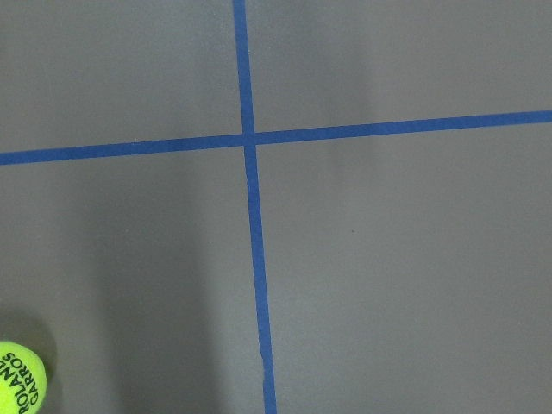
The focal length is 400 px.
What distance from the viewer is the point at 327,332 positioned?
33.9 cm

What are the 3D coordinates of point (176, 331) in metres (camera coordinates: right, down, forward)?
(-0.084, 0.106, 0.336)

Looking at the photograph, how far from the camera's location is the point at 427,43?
33.3cm

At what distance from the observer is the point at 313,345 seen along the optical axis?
0.34 meters

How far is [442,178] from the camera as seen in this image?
0.34 metres

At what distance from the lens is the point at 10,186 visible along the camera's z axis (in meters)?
0.33

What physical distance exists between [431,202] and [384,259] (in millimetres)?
63

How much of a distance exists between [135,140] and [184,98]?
0.05 metres

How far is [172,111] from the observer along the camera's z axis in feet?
1.08

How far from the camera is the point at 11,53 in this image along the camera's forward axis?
0.32 metres

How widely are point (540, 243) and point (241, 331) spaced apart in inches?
10.53

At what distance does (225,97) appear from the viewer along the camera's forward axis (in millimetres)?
330

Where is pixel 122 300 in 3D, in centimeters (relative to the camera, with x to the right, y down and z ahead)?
(-12.8, 8.0, 33.3)

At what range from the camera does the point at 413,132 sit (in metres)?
0.34

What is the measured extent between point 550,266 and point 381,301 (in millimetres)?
150

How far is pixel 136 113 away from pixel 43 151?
3.25 inches

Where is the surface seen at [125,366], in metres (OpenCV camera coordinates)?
(-0.127, 0.135, 0.335)

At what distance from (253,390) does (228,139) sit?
0.21 meters
